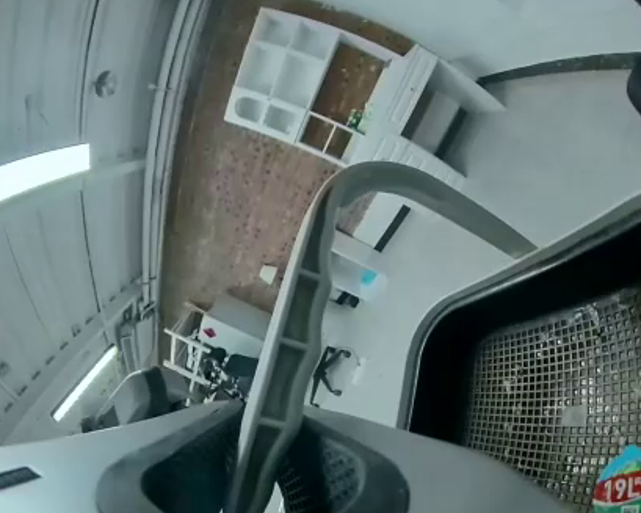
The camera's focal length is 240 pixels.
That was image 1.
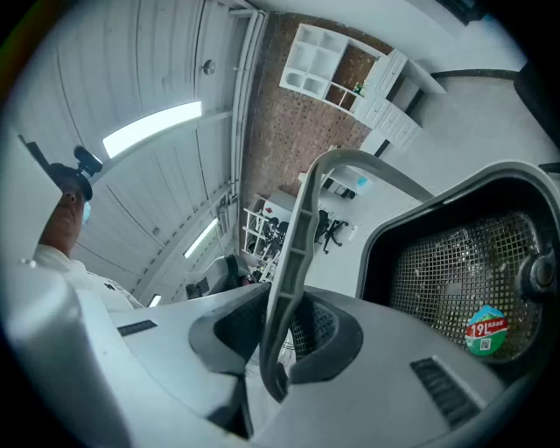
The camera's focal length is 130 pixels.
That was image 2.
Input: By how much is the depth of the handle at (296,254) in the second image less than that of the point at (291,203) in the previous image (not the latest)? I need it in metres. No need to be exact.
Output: 2.4 meters.
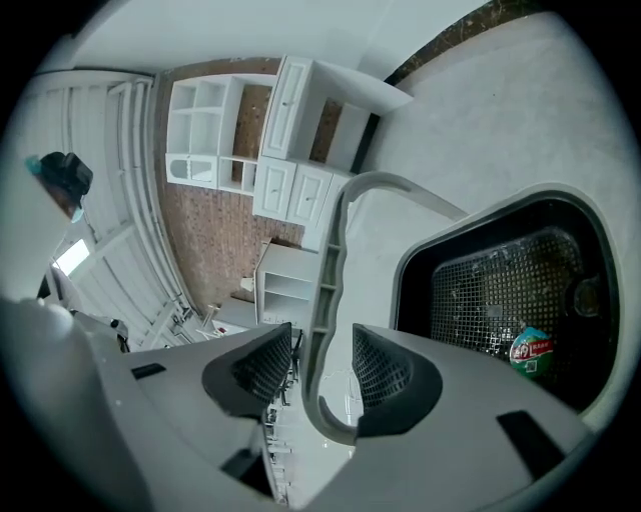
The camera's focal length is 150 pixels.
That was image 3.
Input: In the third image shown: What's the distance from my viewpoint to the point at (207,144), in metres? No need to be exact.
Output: 1.1 meters.
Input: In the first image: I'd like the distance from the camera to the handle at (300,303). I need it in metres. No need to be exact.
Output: 0.1 meters.
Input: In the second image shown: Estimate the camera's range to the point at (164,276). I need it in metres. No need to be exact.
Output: 2.3 meters.
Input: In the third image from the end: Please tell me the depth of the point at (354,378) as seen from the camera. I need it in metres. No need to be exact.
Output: 1.8 meters.
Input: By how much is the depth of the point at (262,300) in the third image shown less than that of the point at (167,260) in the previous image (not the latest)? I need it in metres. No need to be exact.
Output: 0.4 meters.
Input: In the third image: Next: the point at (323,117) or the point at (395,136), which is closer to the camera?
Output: The point at (395,136).
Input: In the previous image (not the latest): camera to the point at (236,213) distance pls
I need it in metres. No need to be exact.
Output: 4.3 meters.
